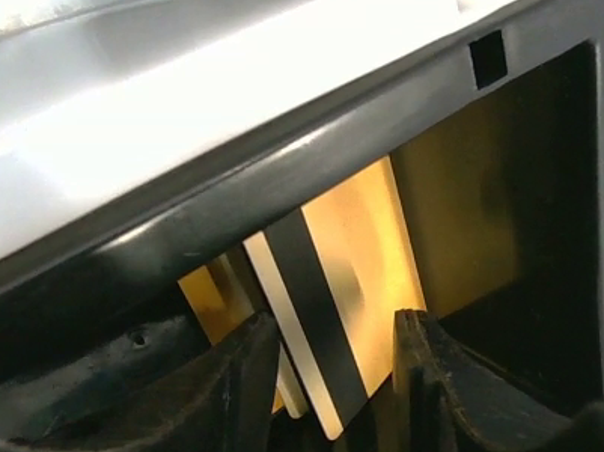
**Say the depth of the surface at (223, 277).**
5.6 inches

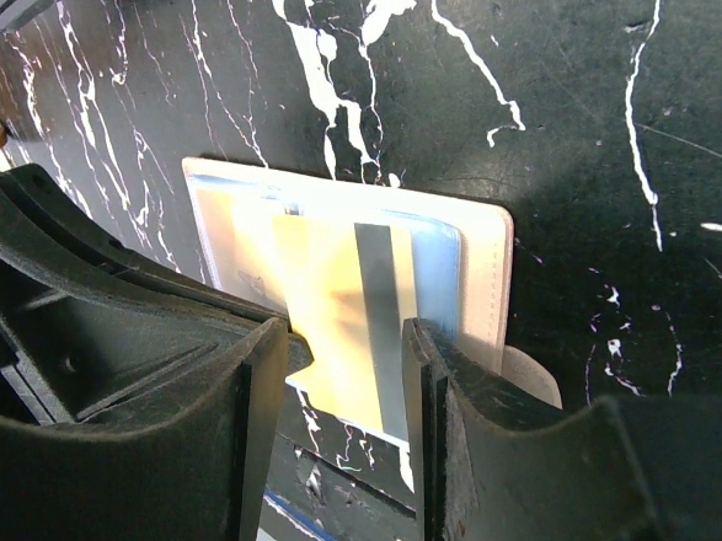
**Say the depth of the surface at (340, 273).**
6.4 inches

